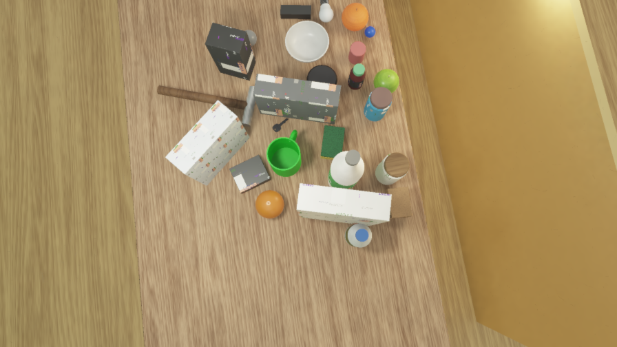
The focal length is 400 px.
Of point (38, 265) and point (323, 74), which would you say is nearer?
point (323, 74)

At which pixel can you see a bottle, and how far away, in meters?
[358, 235], 0.943 meters

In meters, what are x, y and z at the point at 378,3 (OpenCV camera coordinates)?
(0.206, -0.503, 1.192)

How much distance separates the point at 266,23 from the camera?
3.882 feet

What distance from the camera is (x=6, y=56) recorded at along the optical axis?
181.1 centimetres

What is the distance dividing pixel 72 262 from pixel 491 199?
1635mm

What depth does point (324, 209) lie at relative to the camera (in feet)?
2.673

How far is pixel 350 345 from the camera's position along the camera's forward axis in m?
1.037

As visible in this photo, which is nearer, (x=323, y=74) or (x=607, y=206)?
(x=607, y=206)

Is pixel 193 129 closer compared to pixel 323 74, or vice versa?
pixel 193 129

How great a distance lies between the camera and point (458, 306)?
1.630 m

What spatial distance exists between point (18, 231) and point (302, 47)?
4.702 feet

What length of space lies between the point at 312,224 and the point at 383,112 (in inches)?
13.75

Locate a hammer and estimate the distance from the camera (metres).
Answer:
(212, 99), 1.119 metres

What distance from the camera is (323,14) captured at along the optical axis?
1.147 meters

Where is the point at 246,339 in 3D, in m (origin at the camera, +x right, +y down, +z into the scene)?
(-0.161, 0.427, 1.041)

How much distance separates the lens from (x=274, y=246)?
1.079 metres

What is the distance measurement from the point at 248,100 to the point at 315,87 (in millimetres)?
224

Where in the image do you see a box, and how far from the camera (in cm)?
(343, 205), 81.6 cm

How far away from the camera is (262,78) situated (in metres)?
0.994
